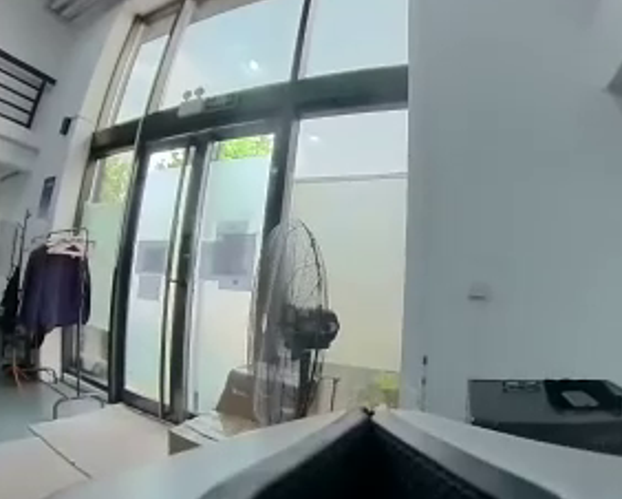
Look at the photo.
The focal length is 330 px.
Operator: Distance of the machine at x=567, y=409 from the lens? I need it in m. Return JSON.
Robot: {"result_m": 0.740}
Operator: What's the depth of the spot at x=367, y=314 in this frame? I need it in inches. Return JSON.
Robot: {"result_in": 78.3}
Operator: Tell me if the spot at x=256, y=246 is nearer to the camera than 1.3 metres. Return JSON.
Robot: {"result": false}
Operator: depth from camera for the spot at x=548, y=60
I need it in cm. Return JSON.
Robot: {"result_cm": 142.5}
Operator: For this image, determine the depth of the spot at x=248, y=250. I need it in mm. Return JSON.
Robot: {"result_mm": 2389}
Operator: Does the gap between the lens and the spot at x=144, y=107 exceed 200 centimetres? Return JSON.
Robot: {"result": true}
